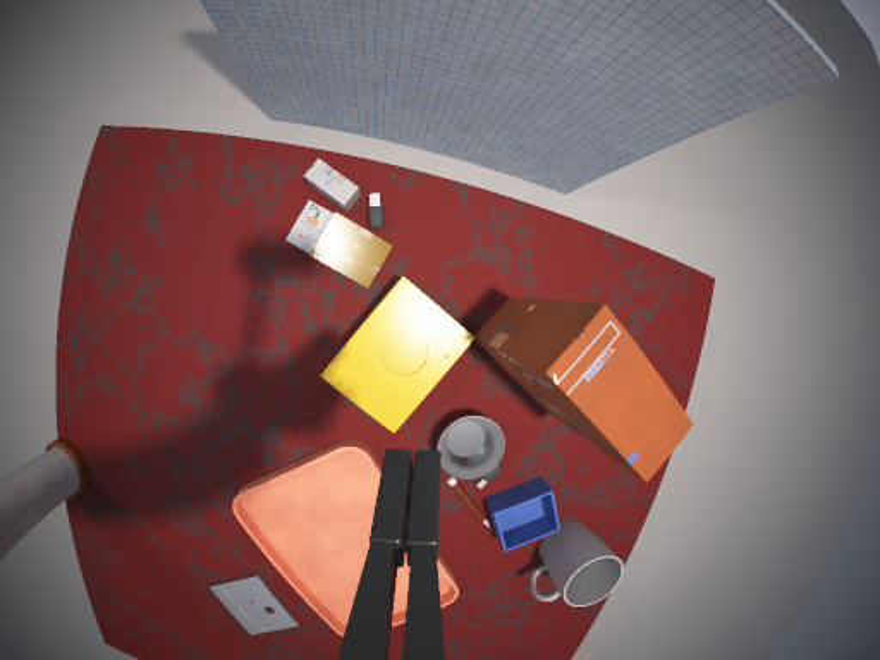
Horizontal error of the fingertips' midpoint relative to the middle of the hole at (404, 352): 1.4 centimetres
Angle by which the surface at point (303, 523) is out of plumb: 90°
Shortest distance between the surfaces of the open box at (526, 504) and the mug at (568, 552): 2.5 centimetres
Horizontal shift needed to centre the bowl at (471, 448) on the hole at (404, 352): 14.0 centimetres
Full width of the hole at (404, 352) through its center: 5.0 centimetres
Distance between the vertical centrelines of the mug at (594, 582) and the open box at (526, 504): 11.5 centimetres
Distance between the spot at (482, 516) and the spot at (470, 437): 11.5 centimetres
